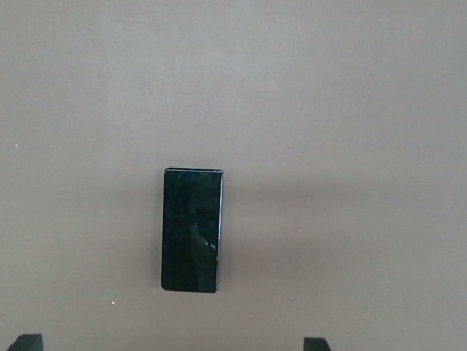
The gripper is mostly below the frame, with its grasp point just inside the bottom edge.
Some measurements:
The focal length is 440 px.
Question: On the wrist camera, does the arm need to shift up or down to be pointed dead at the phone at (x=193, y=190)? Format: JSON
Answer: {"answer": "up"}

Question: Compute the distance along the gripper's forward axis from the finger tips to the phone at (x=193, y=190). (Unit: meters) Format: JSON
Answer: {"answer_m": 0.379}

